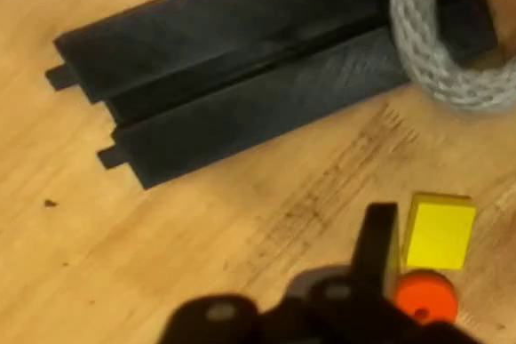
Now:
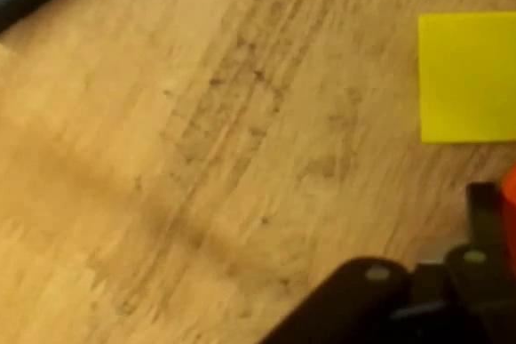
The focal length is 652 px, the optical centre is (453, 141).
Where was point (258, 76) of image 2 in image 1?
[315, 214]
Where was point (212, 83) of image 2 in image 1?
[287, 215]
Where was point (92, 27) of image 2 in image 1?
[221, 177]
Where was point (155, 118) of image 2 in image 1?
[246, 231]
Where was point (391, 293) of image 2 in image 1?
on the gripper
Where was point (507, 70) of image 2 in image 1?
[457, 235]
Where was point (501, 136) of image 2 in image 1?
[446, 266]
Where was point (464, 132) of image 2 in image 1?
[428, 263]
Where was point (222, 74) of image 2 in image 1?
[294, 211]
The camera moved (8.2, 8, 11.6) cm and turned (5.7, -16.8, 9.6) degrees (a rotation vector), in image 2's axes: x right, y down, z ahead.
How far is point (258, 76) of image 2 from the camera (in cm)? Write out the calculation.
Same point in image 1: (315, 214)
Lens distortion: small
Corrected for the turn = (315, 214) rotated by (-5.7, 16.8, -9.6) degrees = (526, 285)
Shift in x = 526 − 258 = 268 px
Pixels from centre = 526 − 453 = 73 px
Depth = (focal length × move right − pixels from centre × move ahead) ÷ shift = (652 × 8.2 − 73 × 11.6) ÷ 268 = (5346.4 − 846.8) ÷ 268 = 4499.6 ÷ 268 = 16.8 cm
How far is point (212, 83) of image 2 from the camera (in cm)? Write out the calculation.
Same point in image 1: (287, 215)
Lens distortion: small
Corrected for the turn = (287, 215) rotated by (-5.7, 16.8, -9.6) degrees = (500, 289)
Shift in x = 500 − 212 = 288 px
Pixels from centre = 500 − 453 = 47 px
Depth = (focal length × move right − pixels from centre × move ahead) ÷ shift = (652 × 8.2 − 47 × 11.6) ÷ 288 = (5346.4 − 545.2) ÷ 288 = 4801.2 ÷ 288 = 16.7 cm
